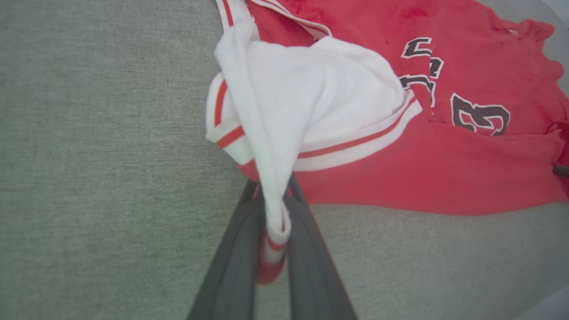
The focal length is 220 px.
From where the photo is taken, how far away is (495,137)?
0.19m

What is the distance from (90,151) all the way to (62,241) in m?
0.05

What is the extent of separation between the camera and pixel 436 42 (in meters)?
0.20

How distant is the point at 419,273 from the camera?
16.4 cm

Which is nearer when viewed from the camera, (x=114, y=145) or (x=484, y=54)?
(x=114, y=145)

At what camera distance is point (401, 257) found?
16.0cm

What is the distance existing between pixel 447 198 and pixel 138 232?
218 millimetres

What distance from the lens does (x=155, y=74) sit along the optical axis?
0.13m

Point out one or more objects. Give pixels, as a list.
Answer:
- striped cuff [272, 250]

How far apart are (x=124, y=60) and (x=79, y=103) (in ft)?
0.12

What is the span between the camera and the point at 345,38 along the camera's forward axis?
0.546 ft

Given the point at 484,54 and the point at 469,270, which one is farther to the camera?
the point at 484,54

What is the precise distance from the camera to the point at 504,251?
19.7cm

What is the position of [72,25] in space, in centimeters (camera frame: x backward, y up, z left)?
(-12.8, 7.9, 13.1)

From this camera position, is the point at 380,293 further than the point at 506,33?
No

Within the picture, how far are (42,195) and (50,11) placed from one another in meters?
0.12

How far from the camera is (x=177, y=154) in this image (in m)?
0.13

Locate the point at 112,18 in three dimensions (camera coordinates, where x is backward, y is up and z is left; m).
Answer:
(-0.136, 0.086, 0.110)
